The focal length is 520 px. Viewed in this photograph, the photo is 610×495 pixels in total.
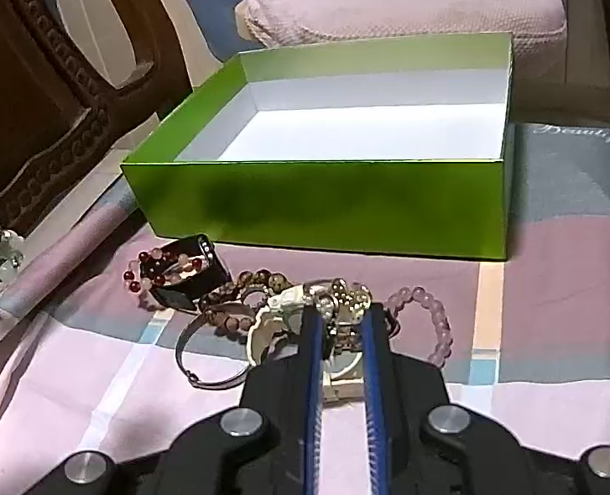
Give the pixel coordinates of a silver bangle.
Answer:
[206,376]

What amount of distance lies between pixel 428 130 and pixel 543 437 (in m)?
0.289

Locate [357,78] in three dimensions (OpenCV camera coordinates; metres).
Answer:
(0.048, -0.160, 0.469)

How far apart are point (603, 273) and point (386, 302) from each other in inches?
5.14

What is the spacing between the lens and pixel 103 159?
41.9cm

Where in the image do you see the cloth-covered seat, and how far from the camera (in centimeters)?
(571, 401), 21.8 centimeters

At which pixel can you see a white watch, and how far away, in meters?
[273,325], 0.283 meters

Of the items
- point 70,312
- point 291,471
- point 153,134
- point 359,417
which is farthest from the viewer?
point 153,134

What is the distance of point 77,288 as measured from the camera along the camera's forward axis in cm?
37.4

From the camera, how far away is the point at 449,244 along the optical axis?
305mm

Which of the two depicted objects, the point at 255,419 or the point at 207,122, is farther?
the point at 207,122

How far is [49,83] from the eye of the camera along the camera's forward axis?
36.6cm

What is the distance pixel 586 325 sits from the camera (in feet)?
0.806

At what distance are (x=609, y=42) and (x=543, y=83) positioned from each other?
22.6 centimetres

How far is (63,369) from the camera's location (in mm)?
319

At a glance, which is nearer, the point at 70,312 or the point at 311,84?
the point at 70,312

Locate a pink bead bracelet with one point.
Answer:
(430, 305)

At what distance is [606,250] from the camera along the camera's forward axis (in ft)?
0.906

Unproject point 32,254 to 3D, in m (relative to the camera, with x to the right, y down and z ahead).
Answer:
(-0.222, 0.011, 0.379)

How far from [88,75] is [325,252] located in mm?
251

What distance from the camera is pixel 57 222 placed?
39.8 cm

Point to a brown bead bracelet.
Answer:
[236, 296]
